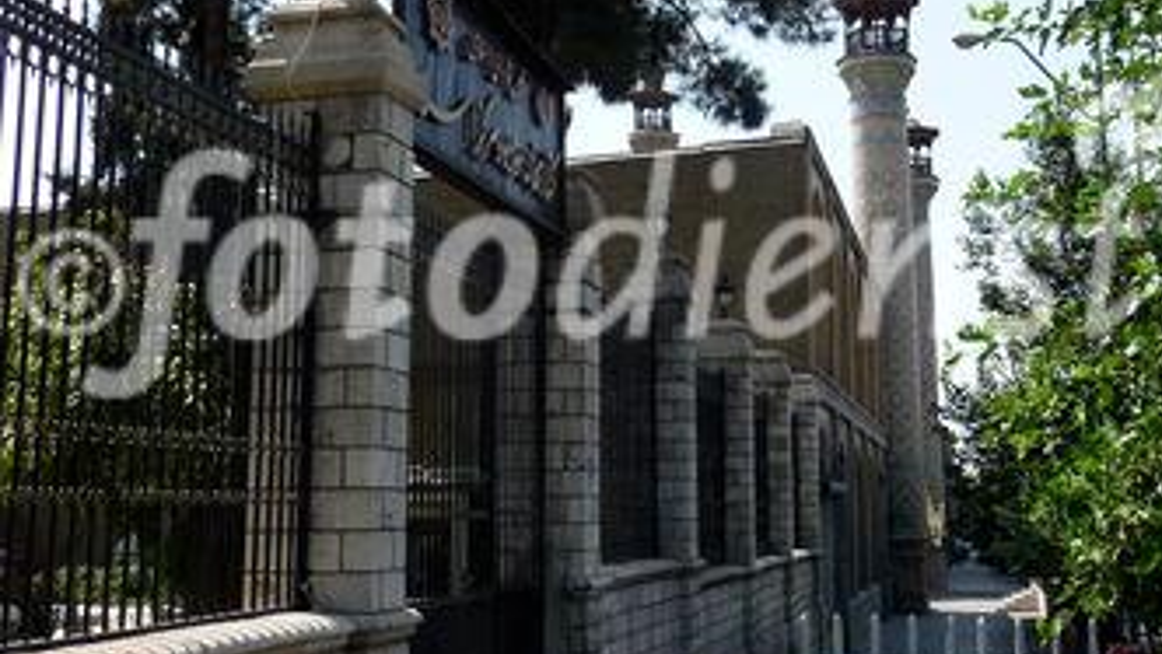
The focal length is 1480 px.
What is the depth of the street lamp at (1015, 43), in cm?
440.2
